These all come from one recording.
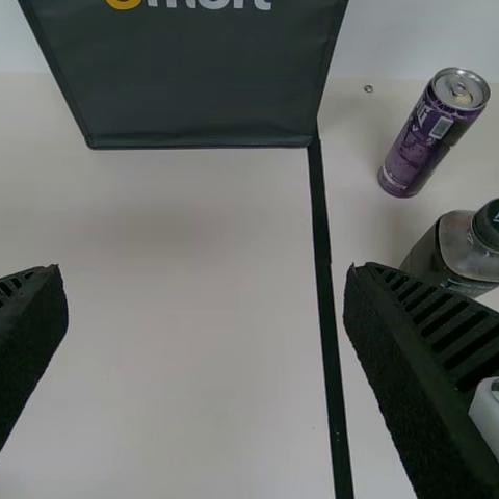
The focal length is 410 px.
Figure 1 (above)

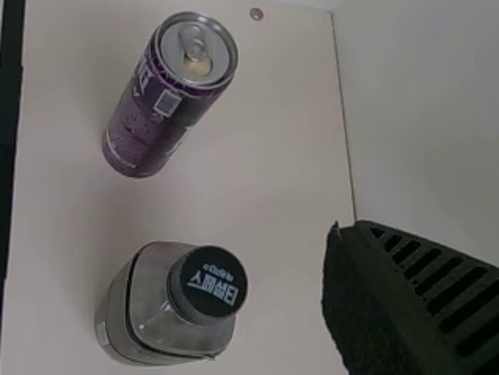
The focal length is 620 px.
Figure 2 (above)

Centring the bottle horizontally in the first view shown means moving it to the left.
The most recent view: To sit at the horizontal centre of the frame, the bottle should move right.
